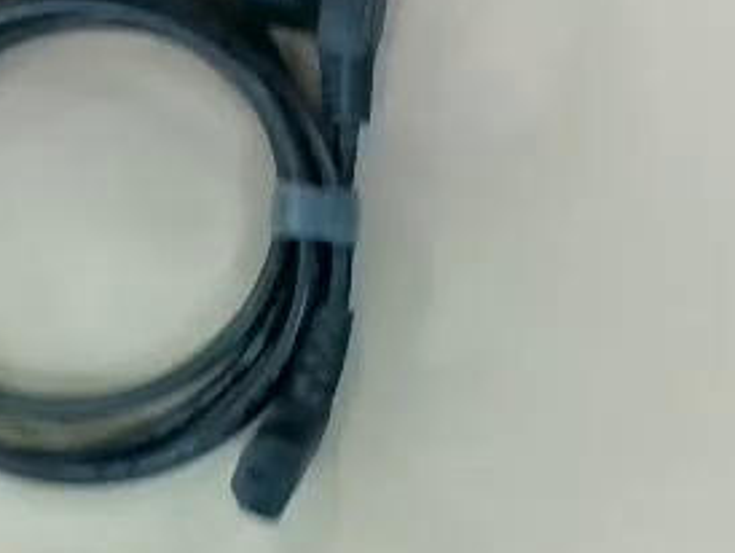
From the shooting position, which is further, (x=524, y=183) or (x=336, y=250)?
(x=524, y=183)

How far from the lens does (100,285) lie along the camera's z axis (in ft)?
0.888

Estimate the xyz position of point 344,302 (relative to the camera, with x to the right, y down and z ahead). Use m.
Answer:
(-0.006, 0.007, 0.258)

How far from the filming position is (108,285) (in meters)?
0.271

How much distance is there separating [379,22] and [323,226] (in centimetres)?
5.9

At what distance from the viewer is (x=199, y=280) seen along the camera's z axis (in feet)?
0.894

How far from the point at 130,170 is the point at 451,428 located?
11.8 cm

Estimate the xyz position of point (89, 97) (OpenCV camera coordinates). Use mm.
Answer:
(-79, -53, 271)

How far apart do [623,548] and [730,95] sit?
141 millimetres

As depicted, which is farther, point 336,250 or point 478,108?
point 478,108

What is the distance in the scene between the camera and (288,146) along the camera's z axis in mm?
259

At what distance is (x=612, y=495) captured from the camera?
279 mm

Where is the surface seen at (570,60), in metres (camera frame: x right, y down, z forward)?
(0.060, -0.064, 0.279)

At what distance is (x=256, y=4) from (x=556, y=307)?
0.119 meters

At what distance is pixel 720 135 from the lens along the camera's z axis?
0.282 m

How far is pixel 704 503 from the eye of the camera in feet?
0.923

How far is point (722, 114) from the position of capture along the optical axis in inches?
11.11

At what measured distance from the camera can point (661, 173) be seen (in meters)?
0.281

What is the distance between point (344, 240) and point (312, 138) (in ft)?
0.096

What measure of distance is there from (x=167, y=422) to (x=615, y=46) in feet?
0.560
